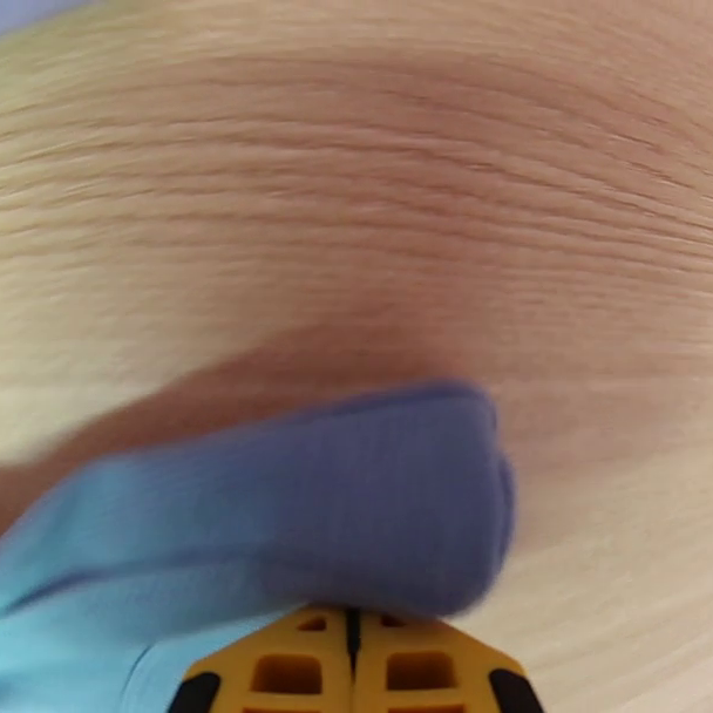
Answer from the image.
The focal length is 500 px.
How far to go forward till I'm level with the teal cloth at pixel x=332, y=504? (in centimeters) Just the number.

0.6

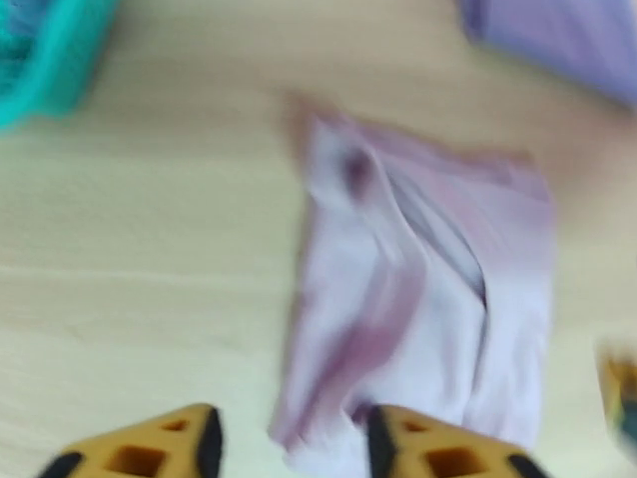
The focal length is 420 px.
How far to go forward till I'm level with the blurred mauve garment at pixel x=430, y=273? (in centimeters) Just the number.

15.6

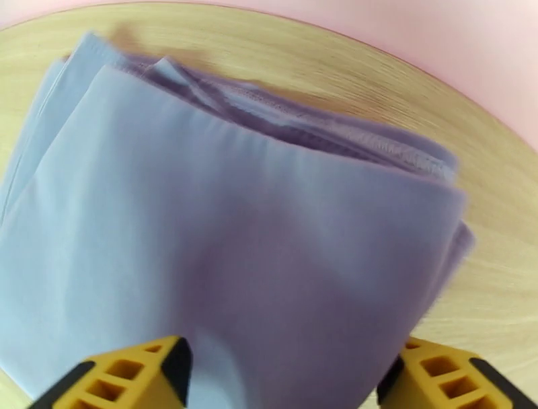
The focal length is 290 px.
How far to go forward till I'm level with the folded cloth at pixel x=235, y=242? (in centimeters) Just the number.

3.8

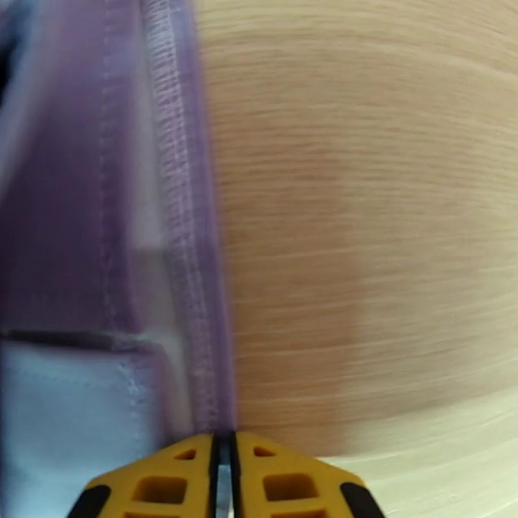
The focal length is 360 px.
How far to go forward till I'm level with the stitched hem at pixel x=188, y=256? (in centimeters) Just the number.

1.0

